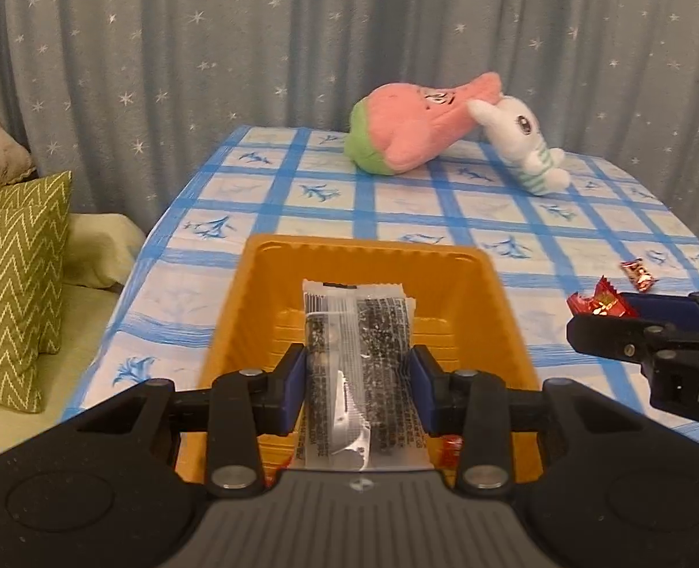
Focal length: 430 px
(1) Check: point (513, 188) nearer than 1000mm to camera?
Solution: yes
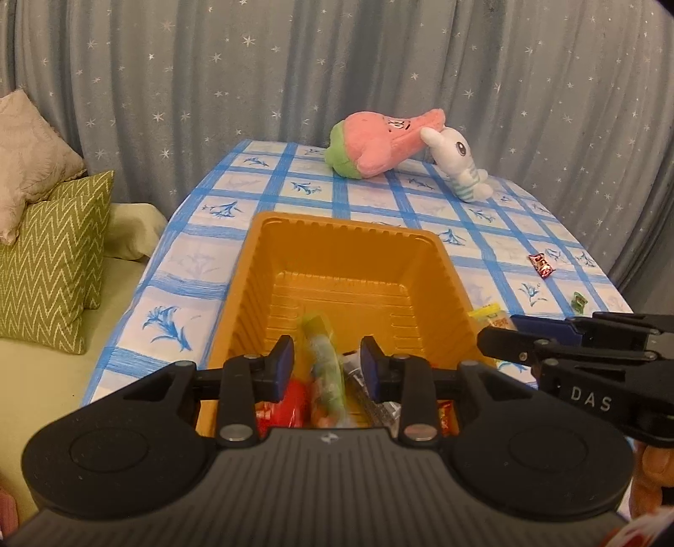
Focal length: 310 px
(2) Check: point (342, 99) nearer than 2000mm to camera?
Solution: yes
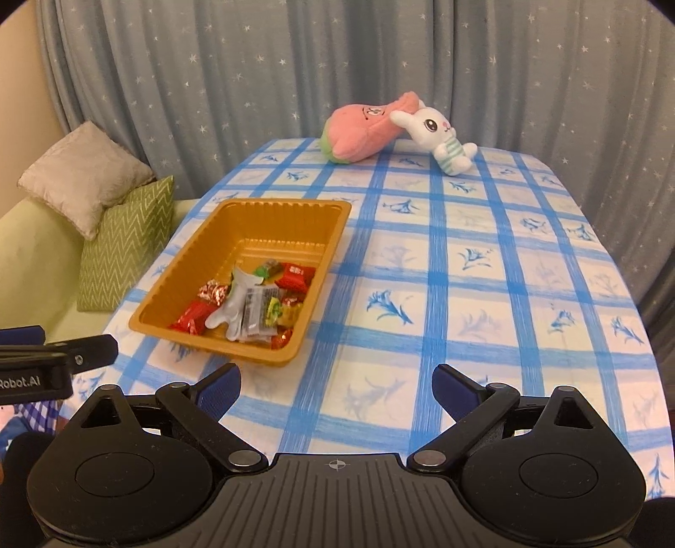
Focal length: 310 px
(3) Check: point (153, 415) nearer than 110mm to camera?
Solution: yes
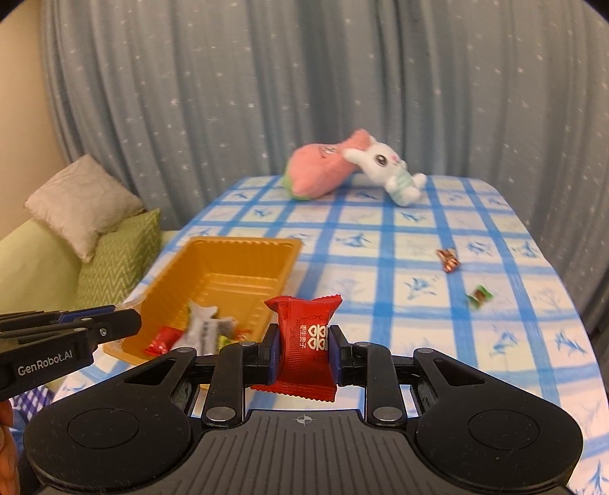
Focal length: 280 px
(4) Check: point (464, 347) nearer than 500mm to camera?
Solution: yes
